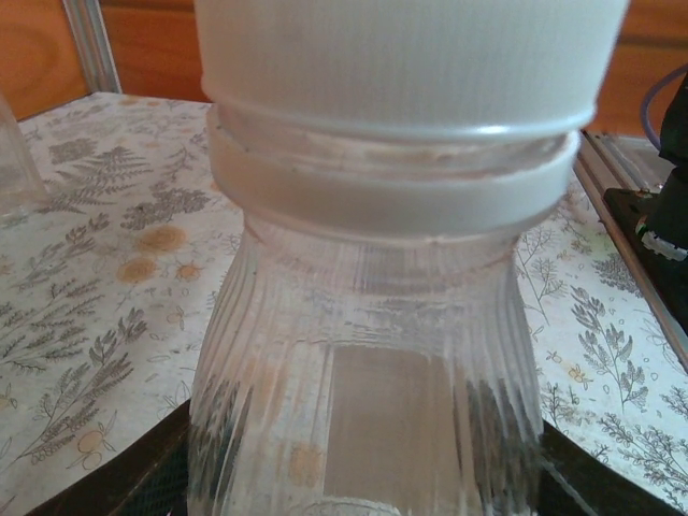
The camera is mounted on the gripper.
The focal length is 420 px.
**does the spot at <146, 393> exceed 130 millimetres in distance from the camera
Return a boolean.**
True

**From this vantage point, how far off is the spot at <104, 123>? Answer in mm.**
Depth: 557 millimetres.

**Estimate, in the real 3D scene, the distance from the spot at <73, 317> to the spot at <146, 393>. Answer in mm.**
Straight line: 88 millimetres.

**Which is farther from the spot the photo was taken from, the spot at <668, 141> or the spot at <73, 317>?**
I'd go with the spot at <668, 141>.

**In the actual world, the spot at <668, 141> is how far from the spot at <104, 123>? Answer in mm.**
I'd say 625 millimetres.

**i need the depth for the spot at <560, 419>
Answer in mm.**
It's roughly 229 millimetres from the lens.

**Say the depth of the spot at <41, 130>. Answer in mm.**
Roughly 527 millimetres.

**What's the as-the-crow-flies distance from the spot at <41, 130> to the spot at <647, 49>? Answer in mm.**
My estimate is 792 millimetres.

